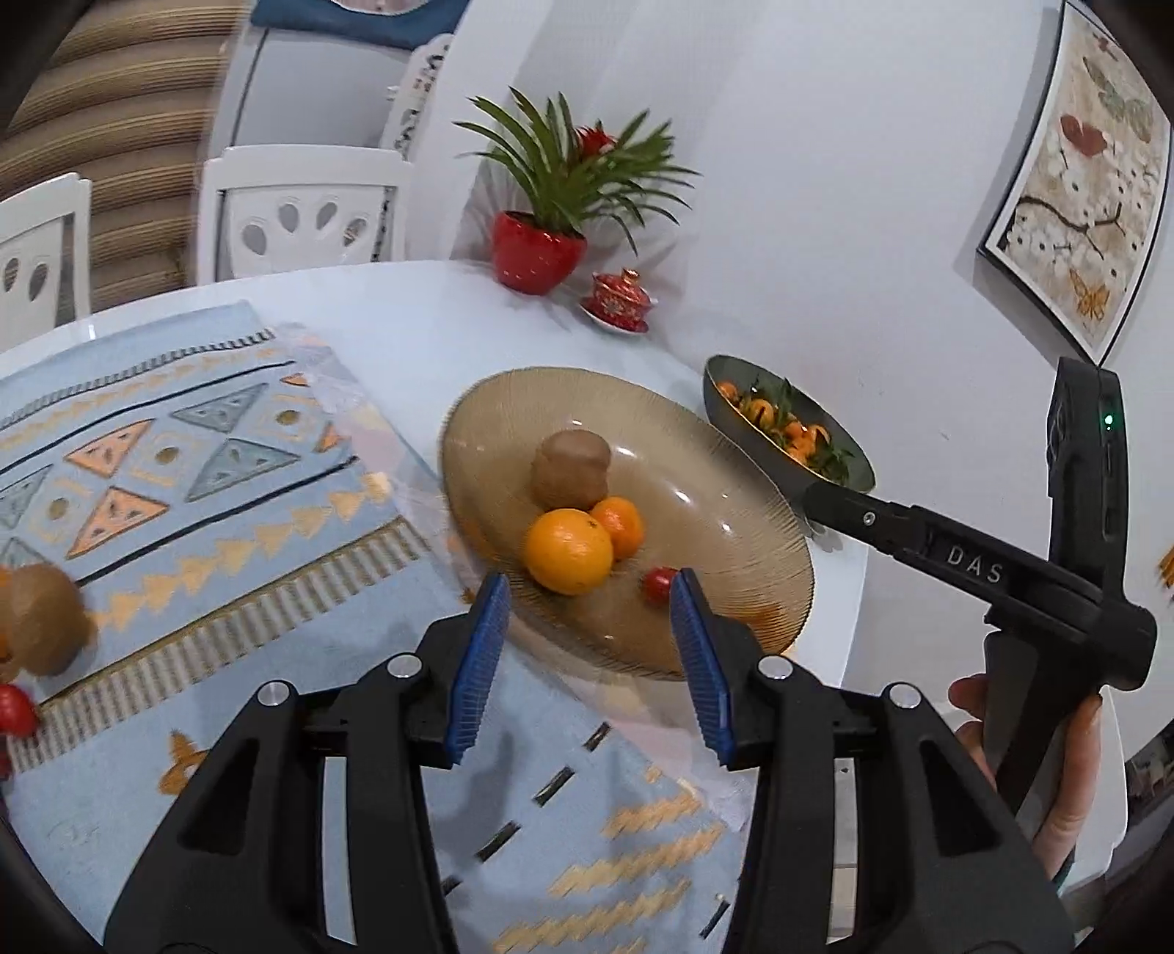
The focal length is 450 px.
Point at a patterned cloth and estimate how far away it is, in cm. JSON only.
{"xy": [226, 534], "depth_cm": 19.7}
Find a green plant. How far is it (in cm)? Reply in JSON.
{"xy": [577, 173], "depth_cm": 55.6}
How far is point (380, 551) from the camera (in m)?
0.24
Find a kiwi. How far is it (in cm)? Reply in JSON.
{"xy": [569, 472], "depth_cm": 31.9}
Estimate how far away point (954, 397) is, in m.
0.49
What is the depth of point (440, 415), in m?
0.37
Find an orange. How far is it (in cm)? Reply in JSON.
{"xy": [569, 544], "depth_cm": 26.3}
